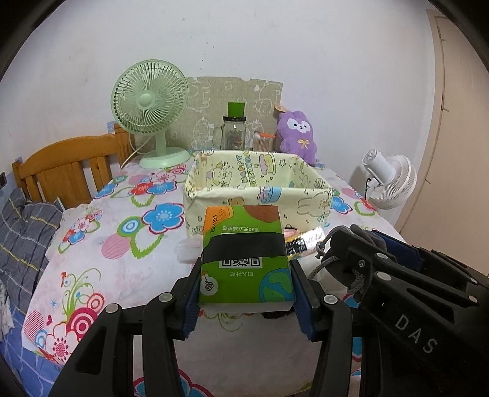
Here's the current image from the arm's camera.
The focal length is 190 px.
Operator: Let me know the depth of the green lid at [235, 108]. Use a full sentence.
Robot: Looking through the camera, the green lid at [235, 108] is about 49.8 cm away.
Operator: Not the length, the width: how wide is the green tissue pack at [245, 273]? Use a full sentence.
Robot: The green tissue pack at [245, 273] is roughly 4.9 cm across.
Operator: At what distance from the camera does the green tissue pack at [245, 273] appear? Use a full sentence.
Robot: In this image, the depth of the green tissue pack at [245, 273] is roughly 9.6 cm.
Operator: How far is the yellow cartoon-print box at [221, 177] from me, looking through this camera? Use a full sentence.
Robot: The depth of the yellow cartoon-print box at [221, 177] is 35.3 cm.
